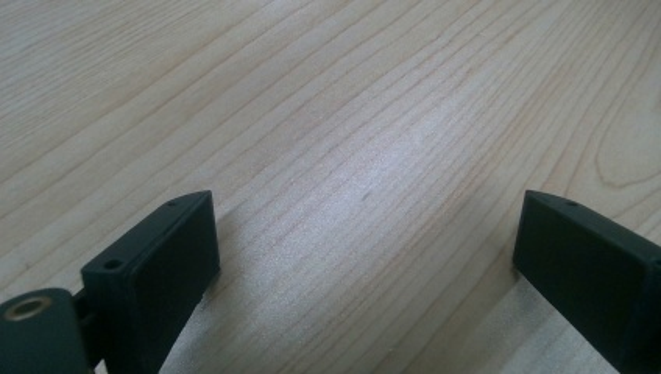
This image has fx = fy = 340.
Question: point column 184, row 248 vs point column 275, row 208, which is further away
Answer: point column 275, row 208

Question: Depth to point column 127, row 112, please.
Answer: 11.9 cm

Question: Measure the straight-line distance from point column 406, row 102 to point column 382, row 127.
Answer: 1.4 cm

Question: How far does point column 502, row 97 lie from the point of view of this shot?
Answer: 12.5 cm

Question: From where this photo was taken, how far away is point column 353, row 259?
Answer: 10.5 cm

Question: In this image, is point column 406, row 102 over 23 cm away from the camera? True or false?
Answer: false

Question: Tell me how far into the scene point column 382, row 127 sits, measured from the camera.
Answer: 12.0 cm

